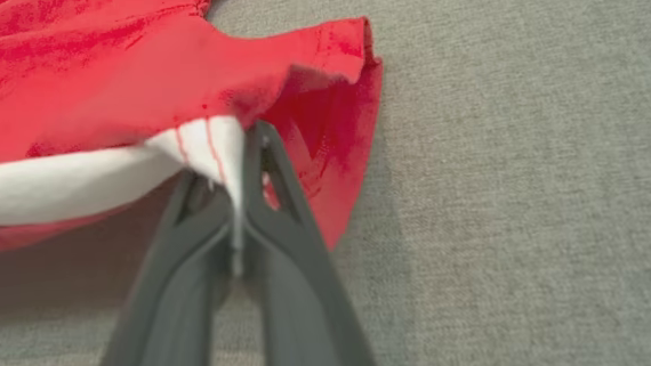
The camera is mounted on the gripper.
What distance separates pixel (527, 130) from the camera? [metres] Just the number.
0.19
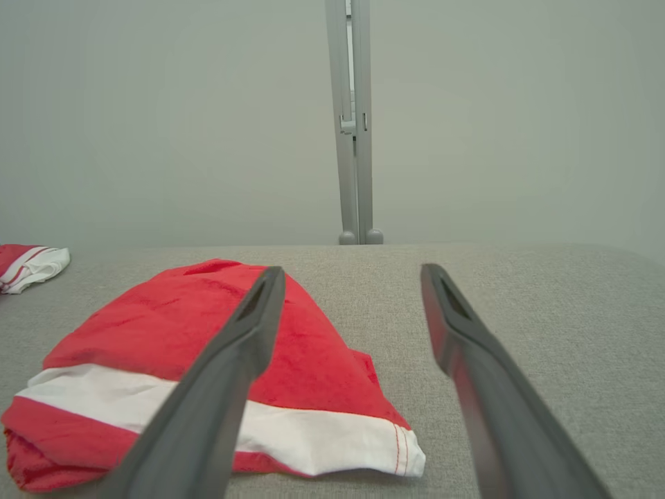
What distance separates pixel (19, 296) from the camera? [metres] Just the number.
0.43
